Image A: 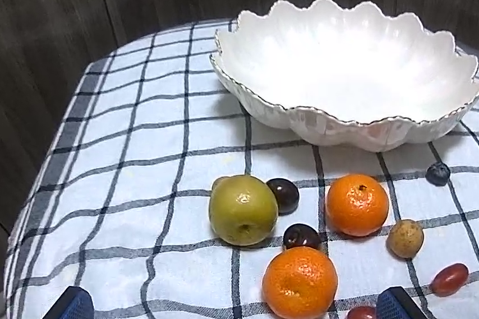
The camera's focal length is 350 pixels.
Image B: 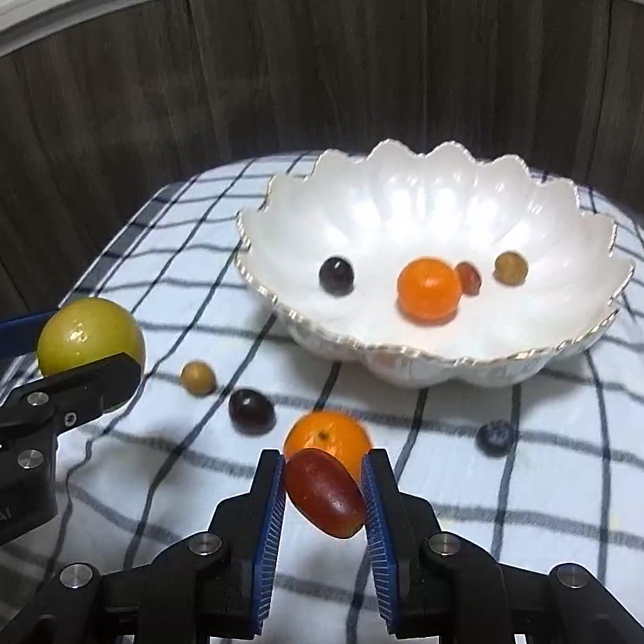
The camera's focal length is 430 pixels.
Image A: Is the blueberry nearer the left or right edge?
right
